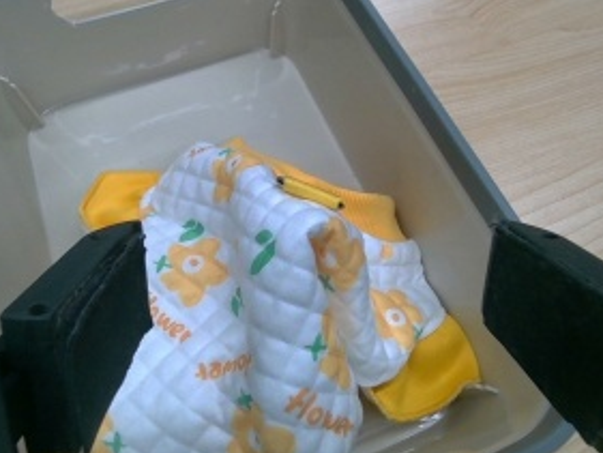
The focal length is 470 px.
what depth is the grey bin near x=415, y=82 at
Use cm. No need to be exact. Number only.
19

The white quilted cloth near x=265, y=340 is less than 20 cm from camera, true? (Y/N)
Y

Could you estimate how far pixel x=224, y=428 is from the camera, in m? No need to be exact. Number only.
0.16

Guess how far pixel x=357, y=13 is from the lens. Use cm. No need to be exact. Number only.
22

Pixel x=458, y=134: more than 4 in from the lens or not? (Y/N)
Y

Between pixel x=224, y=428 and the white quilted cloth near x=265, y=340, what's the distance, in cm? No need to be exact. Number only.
4

